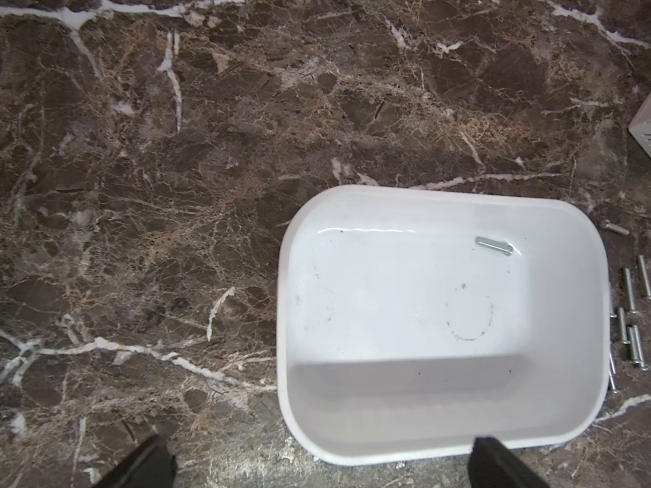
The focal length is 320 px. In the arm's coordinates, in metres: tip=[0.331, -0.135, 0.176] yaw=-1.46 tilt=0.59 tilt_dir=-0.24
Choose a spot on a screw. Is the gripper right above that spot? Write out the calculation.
Screw: at (641, 260)
Going straight down, the gripper lands at: (285, 376)
Error right in the image: about 0.369 m
Error up in the image: about 0.078 m
Image right, in the arm's axes = (cos(yaw), sin(yaw)) = (cos(-1.46), sin(-1.46)) = (0.111, -0.994)
Image up, in the arm's axes = (-sin(yaw), cos(yaw)) = (0.994, 0.111)
Move = error right * image right + error up * image up = 0.369 * (0.111, -0.994) + 0.078 * (0.994, 0.111) = (0.118, -0.358) m
New position = tip + move = (0.331, -0.135) + (0.118, -0.358) = (0.449, -0.493) m
Length of the move = sqrt(0.118^2 + (-0.358)^2) = 0.377 m
Lined up (within 0.02 m)? 0.377 >= 0.02, so no
